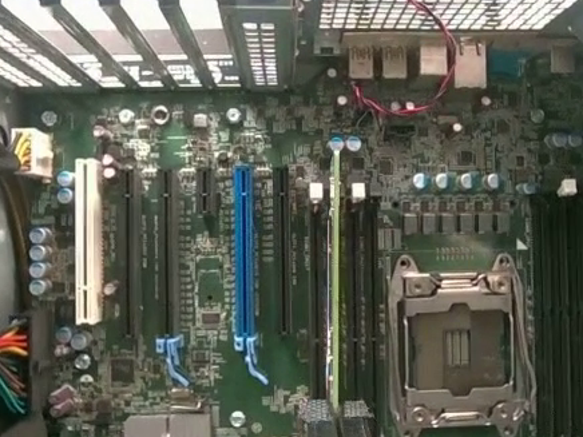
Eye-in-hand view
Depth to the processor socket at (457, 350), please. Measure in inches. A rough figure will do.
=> It's about 11 inches away.
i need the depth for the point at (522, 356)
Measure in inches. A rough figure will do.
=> 11 inches.
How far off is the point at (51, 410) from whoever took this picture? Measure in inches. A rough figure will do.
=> It's 11 inches away.
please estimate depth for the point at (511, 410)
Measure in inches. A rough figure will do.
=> That's 11 inches.
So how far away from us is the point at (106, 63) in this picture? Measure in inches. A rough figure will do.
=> About 10 inches.
